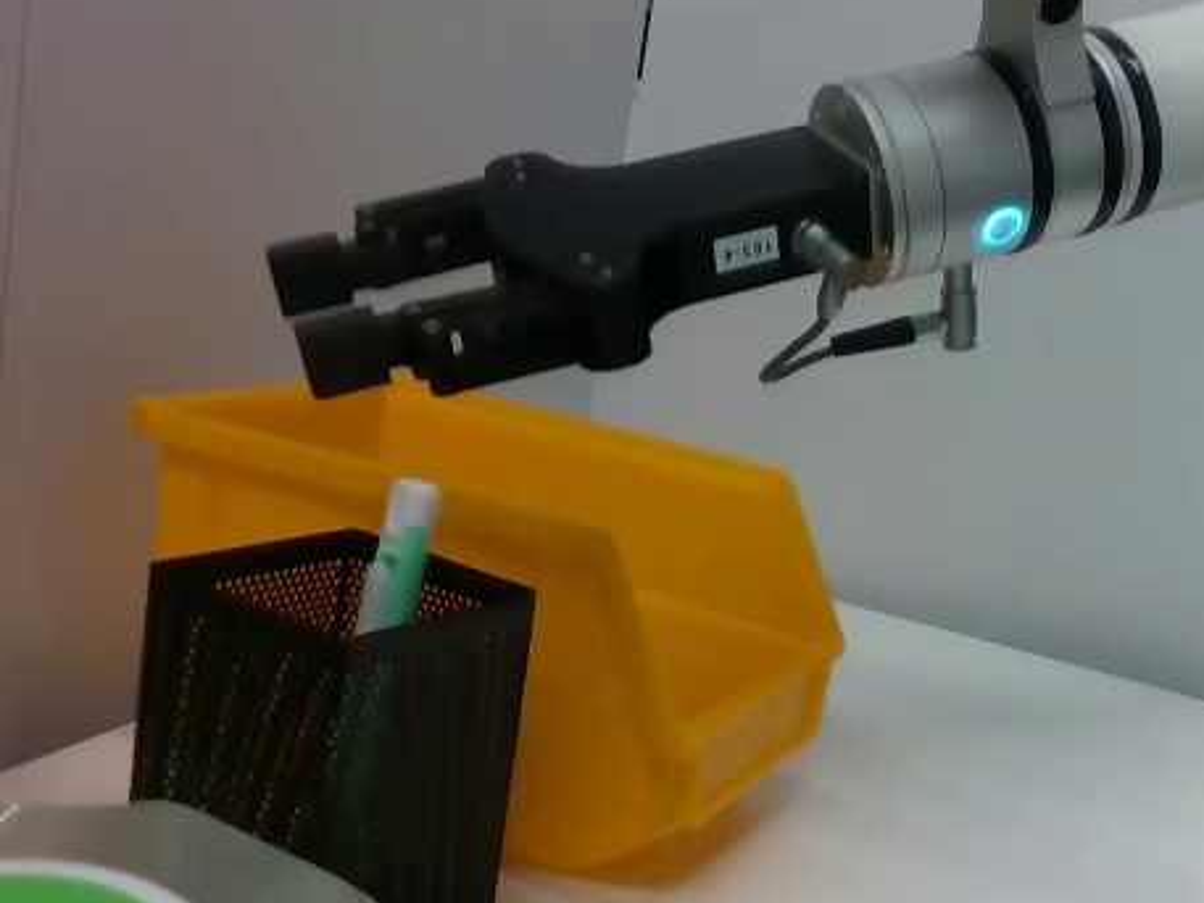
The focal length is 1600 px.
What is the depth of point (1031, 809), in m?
0.637
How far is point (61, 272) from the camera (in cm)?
54.9
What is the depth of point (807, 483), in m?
0.899
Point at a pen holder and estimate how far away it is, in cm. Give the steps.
Location: (328, 733)
Edges: (139, 714), (511, 769)
Apparent span = sqrt((511 - 139)**2 + (769 - 714)**2) = 376 px
Real span ~ 9.6 cm
Depth = focal length * real span / apparent span = 1600 * 9.6 / 376 = 40.9 cm
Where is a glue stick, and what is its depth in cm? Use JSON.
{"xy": [404, 556], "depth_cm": 43.2}
